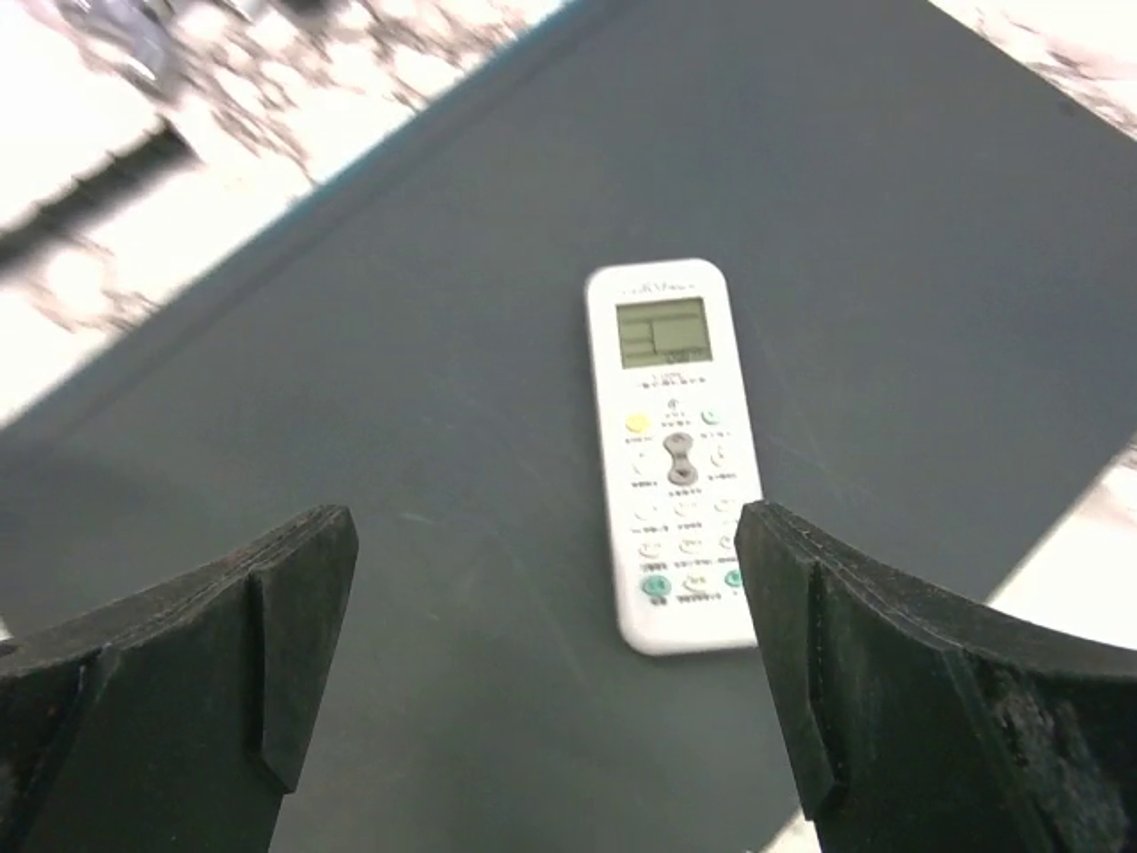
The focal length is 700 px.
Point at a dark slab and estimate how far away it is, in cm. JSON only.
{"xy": [914, 217], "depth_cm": 27.3}
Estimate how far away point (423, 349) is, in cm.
26.4
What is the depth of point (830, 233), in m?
0.272
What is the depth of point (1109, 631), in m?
0.257
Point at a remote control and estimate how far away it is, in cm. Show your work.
Position in the image: (677, 443)
Endpoints: (660, 263), (699, 650)
Size in the image = √((699 − 660)² + (650 − 263)²) = 389 px
Actual size ≈ 13.0 cm
Distance = focal length × actual size ÷ size in the image = 700 × 13.0 ÷ 389 = 23.4 cm
